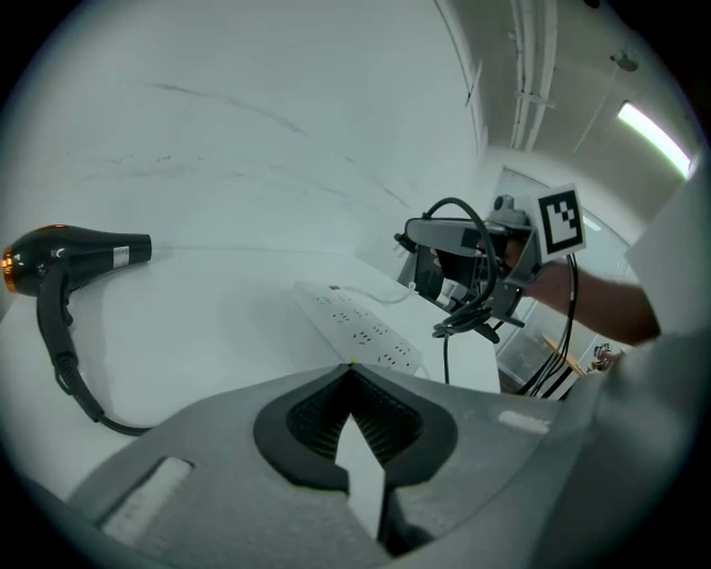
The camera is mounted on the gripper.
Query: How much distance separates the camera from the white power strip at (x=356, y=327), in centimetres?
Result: 22.3 cm.
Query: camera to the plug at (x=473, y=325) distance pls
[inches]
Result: 4.7 in.
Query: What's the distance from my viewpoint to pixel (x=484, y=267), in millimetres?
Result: 170 mm.
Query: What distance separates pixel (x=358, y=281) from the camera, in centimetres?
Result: 45.9 cm.
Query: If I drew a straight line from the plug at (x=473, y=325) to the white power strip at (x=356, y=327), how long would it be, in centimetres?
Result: 14.3 cm.
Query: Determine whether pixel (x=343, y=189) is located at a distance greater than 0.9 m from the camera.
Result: Nope.
